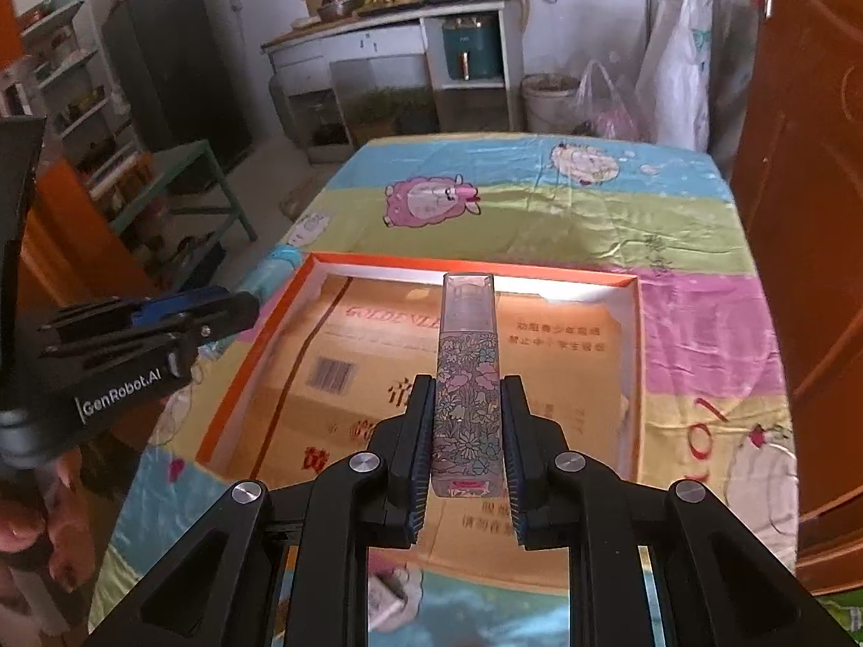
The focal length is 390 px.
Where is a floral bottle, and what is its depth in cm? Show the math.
Location: (467, 390)
Edges: (435, 386), (499, 386)
Size in pixels = 499 - 435 = 64 px
Actual size: about 1.9 cm
Depth = focal length * actual size / size in pixels = 390 * 1.9 / 64 = 11.6 cm
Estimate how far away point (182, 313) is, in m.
0.14
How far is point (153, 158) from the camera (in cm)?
126.3
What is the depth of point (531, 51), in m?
1.70
